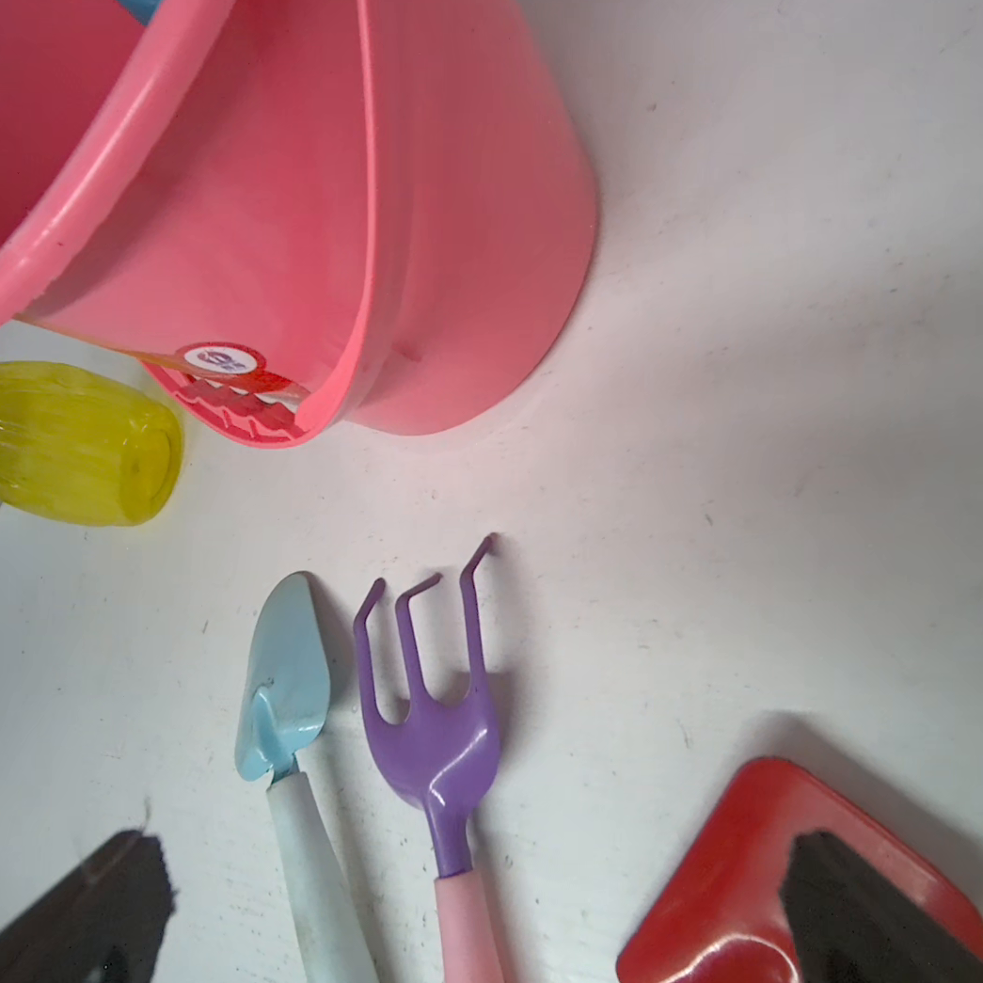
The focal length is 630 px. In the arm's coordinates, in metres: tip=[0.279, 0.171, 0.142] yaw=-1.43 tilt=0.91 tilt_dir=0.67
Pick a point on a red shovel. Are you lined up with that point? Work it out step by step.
Red shovel: pixel (708, 963)
Going straight down, the gripper lands at: (708, 781)
Gap right in the picture ≈ -0.002 m
Gap up in the picture ≈ -0.046 m
Picture right, in the arm's axes = (cos(yaw), sin(yaw)) = (cos(-1.43), sin(-1.43)) = (0.140, -0.990)
Picture up, in the arm's axes = (-sin(yaw), cos(yaw)) = (0.990, 0.140)
Move = gap right × picture right + gap up × picture up = -0.002 × (0.140, -0.990) + (-0.046) × (0.990, 0.140) = (-0.046, -0.004) m
New position = tip + move = (0.279, 0.171) + (-0.046, -0.004) = (0.233, 0.167) m
Distance to move = √((-0.046)² + (-0.004)²) = 0.046 m
Lined up (within 0.02 m)? 0.046 ≥ 0.02, so no
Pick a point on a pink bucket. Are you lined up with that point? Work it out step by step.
Pink bucket: pixel (276, 191)
Going straight down, the gripper lands at: (708, 781)
Gap right in the picture ≈ -0.048 m
Gap up in the picture ≈ 0.126 m
Picture right, in the arm's axes = (cos(yaw), sin(yaw)) = (cos(-1.43), sin(-1.43)) = (0.140, -0.990)
Picture up, in the arm's axes = (-sin(yaw), cos(yaw)) = (0.990, 0.140)
Move = gap right × picture right + gap up × picture up = -0.048 × (0.140, -0.990) + 0.126 × (0.990, 0.140) = (0.118, 0.065) m
New position = tip + move = (0.279, 0.171) + (0.118, 0.065) = (0.397, 0.236) m
Distance to move = √(0.118² + 0.065²) = 0.135 m
Lined up (within 0.02 m)? 0.135 ≥ 0.02, so no
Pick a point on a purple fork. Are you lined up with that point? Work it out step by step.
Purple fork: pixel (432, 752)
Going straight down, the gripper lands at: (708, 781)
Gap right in the picture ≈ -0.095 m
Gap up in the picture ≈ 0.005 m
Picture right, in the arm's axes = (cos(yaw), sin(yaw)) = (cos(-1.43), sin(-1.43)) = (0.140, -0.990)
Picture up, in the arm's axes = (-sin(yaw), cos(yaw)) = (0.990, 0.140)
Move = gap right × picture right + gap up × picture up = -0.095 × (0.140, -0.990) + 0.005 × (0.990, 0.140) = (-0.008, 0.095) m
New position = tip + move = (0.279, 0.171) + (-0.008, 0.095) = (0.271, 0.266) m
Distance to move = √((-0.008)² + 0.095²) = 0.095 m
Lined up (within 0.02 m)? 0.095 ≥ 0.02, so no
